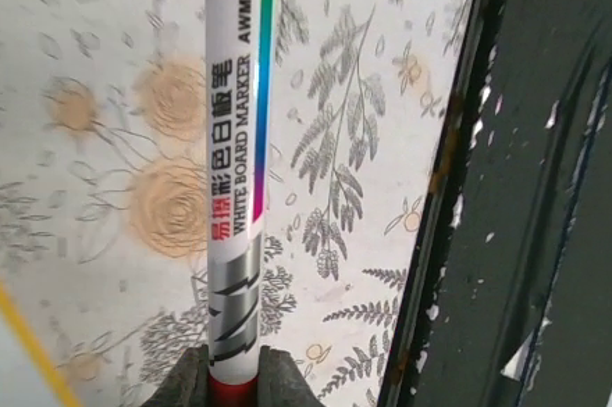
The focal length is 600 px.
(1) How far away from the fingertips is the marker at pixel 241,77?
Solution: 79 millimeters.
